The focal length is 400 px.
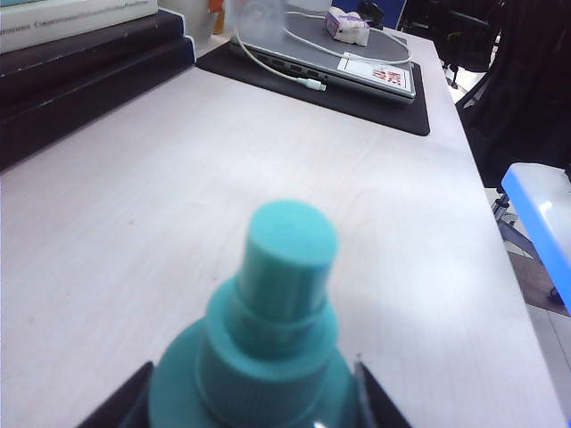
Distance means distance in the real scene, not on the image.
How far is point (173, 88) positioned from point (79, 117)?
11.1 centimetres

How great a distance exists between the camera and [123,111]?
0.323 meters

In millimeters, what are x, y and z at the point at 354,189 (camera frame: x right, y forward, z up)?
(47, 307, 19)

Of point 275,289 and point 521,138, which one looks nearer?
point 275,289

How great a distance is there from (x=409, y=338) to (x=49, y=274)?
17.3 cm

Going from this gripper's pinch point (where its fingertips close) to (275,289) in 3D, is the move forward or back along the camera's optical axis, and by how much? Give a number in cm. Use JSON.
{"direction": "back", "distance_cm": 2.9}

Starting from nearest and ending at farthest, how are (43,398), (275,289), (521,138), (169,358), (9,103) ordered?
1. (275,289)
2. (169,358)
3. (43,398)
4. (9,103)
5. (521,138)

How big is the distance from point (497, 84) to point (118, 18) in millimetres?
1101

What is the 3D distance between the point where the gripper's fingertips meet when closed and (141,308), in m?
0.104

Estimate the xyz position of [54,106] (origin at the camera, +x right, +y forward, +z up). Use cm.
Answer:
(-15.4, 26.3, 7.0)

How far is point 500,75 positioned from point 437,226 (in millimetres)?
1042

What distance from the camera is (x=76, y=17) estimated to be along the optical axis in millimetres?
303

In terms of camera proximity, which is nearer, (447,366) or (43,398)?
(43,398)

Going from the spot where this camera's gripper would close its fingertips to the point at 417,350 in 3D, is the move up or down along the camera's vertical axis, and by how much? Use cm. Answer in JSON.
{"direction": "down", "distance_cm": 2.8}

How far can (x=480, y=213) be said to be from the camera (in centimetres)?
32.2

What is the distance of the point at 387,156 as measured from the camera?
36.7 centimetres

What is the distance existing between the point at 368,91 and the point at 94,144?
11.98 inches

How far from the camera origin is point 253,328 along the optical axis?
0.070 metres

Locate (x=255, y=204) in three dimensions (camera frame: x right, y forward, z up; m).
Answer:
(-0.024, 0.263, 0.007)

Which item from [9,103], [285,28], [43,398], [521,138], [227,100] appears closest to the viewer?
[43,398]

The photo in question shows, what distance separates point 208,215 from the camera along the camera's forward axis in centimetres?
24.3

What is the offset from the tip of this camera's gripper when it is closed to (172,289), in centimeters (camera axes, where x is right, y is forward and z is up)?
(-4.8, 9.8, 0.2)

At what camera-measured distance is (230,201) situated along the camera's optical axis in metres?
0.259

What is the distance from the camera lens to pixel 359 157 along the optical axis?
0.352 metres

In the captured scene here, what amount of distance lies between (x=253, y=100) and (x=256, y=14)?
181mm

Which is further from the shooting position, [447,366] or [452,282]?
[452,282]

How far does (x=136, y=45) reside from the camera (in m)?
0.349
